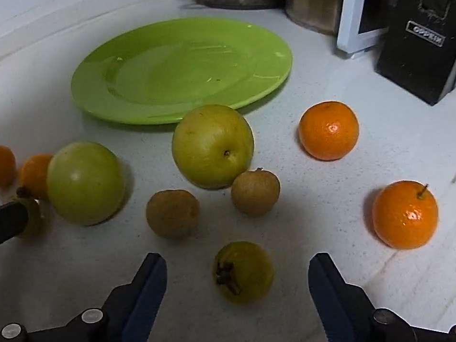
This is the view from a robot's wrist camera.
To pick up the small orange at x=327, y=129, how wide is it across?
=> 0.041m
Can you measure the green plate at x=154, y=73 to the small orange at x=327, y=129?
=> 0.185m
The small orange at x=327, y=129 and the green plate: which is further from the camera?
=> the green plate
